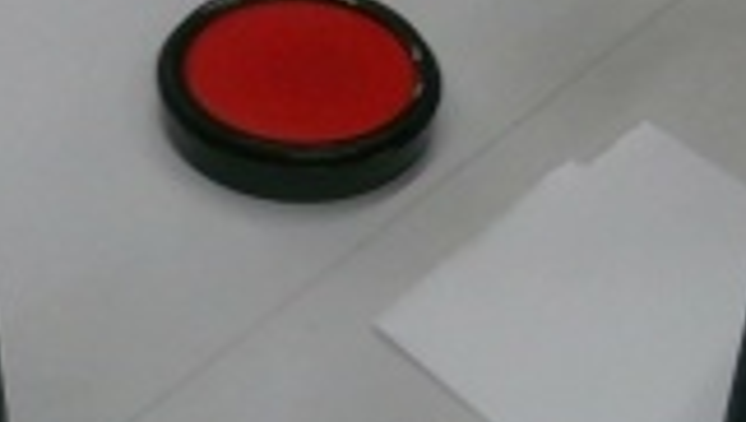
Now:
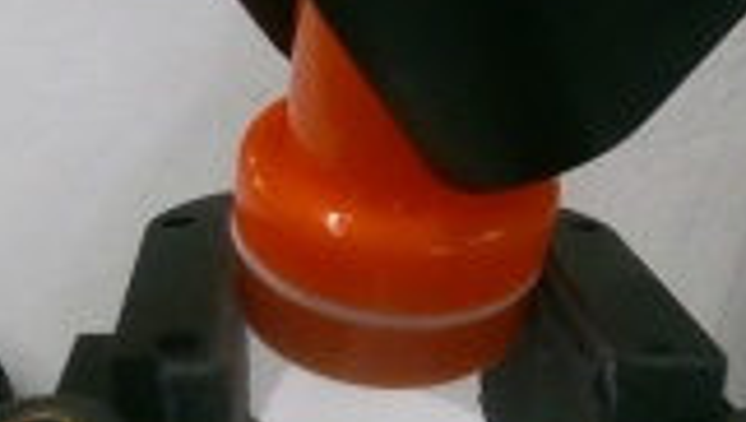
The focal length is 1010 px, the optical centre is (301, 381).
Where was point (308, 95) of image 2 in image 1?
moved
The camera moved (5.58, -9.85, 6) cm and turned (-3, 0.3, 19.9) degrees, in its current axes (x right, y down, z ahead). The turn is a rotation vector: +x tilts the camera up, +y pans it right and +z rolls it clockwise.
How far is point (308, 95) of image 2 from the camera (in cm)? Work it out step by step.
In image 1: it moved, so can't triangulate
Depth ≈ 7.3 cm
